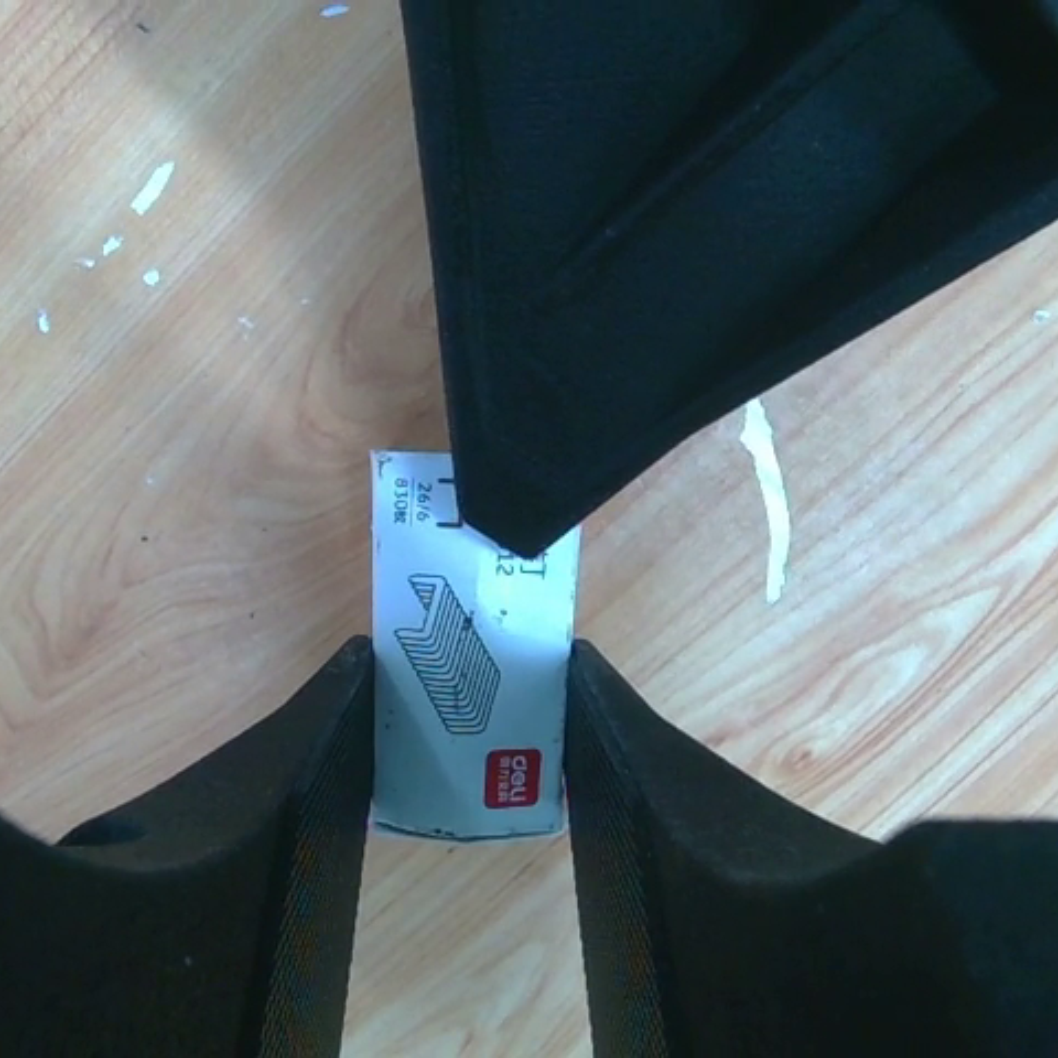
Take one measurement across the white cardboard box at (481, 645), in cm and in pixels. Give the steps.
Physical size ≈ 2.8 cm
Endpoints: (375, 645), (569, 645)
Size in the image = 569 − 375 = 194 px
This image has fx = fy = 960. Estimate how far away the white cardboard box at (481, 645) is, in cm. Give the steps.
Distance from the camera = focal length × physical size ÷ size in the image = 960 × 2.8 ÷ 194 = 13.9 cm
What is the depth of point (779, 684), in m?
0.155
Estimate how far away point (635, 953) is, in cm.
6.9
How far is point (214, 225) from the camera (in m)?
0.145
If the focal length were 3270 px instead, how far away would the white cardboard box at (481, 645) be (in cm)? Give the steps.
Distance from the camera = focal length × physical size ÷ size in the image = 3270 × 2.8 ÷ 194 = 47.2 cm
